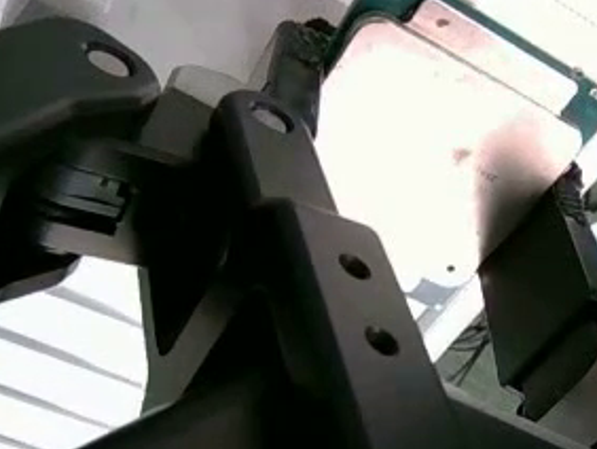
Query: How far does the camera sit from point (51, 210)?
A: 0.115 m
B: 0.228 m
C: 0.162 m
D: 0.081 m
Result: A
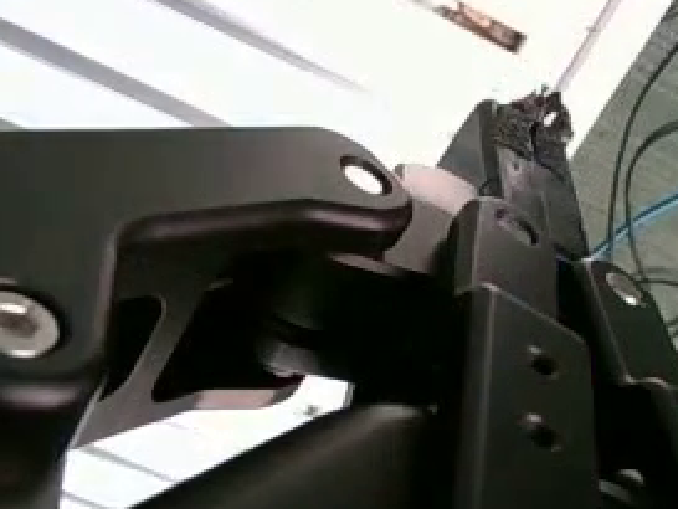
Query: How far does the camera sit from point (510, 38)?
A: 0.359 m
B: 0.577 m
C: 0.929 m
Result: A
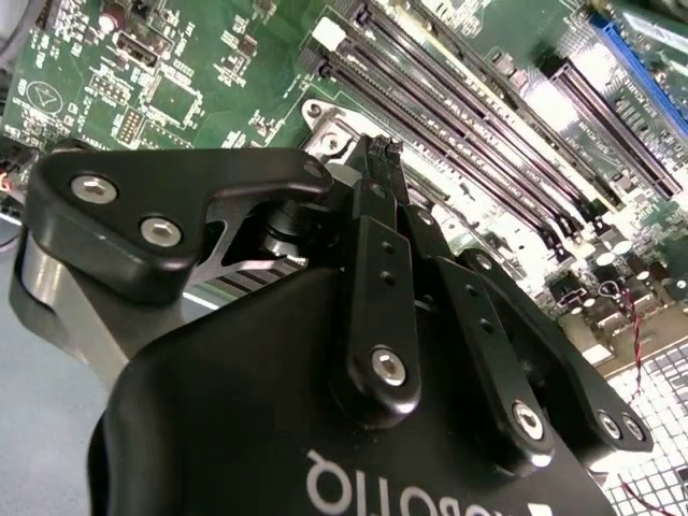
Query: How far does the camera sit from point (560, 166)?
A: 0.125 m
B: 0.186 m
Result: B
